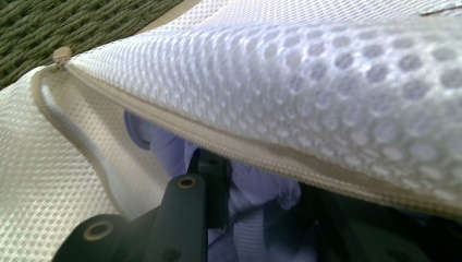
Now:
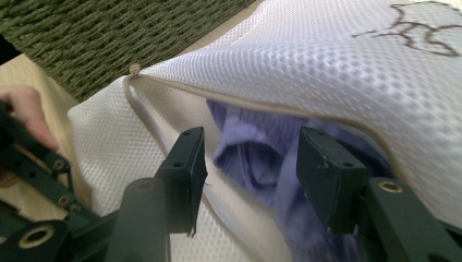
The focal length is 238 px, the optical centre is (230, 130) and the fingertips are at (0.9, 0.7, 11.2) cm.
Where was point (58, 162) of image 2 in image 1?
out of view
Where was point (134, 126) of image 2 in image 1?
[54, 147]
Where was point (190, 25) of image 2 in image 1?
out of view
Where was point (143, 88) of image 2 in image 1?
[76, 84]
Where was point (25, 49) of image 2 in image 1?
out of view
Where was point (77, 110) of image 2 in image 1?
out of view
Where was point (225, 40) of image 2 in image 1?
[194, 16]
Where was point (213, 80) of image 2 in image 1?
[155, 85]
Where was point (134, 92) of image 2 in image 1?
[50, 95]
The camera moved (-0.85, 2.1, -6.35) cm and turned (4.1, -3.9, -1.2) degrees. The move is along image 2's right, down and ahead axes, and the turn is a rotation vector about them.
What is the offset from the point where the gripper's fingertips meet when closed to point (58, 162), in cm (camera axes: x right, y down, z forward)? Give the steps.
In image 1: out of view, so can't triangulate
Estimated depth ≈ 15.2 cm
Right of the camera = (x - centre x) · depth / focal length = (58 - 230) · 15.2 / 238 = -11.0 cm
Down from the camera = (y - centre y) · depth / focal length = (162 - 130) · 15.2 / 238 = 2.0 cm
Offset = (right, down, depth) - fingertips = (-11.0, 2.0, 15.2) - (0.9, 0.7, 11.2) = (-11.9, 1.3, 4.0) cm
Would closing now pinch that exact spot? no
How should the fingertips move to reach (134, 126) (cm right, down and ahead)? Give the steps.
In image 1: (54, 147)
Lens distortion: small
Without the rotation = (54, 147) rotated by (-4.1, 3.9, 1.2) degrees = (76, 160)
Disparity in x = 76 - 134 = -58 px
Pixels from centre = 76 - 230 = -154 px
Depth = (focal length · move right - pixels from centre · move ahead) / disparity = (238 · (-0.85) - (-154) · (-6.35)) / (-58) = (-202.3 - 977.9) / (-58) = -1180.2 / (-58) = 20.3 cm
Right of the camera = (x - centre x) · depth / focal length = (134 - 230) · 20.3 / 238 = -8.2 cm
Down from the camera = (y - centre y) · depth / focal length = (126 - 130) · 20.3 / 238 = -0.3 cm
Offset = (right, down, depth) - fingertips = (-8.2, -0.3, 20.3) - (0.9, 0.7, 11.2) = (-9.1, -1.0, 9.1) cm
Would closing now pinch that exact spot? no
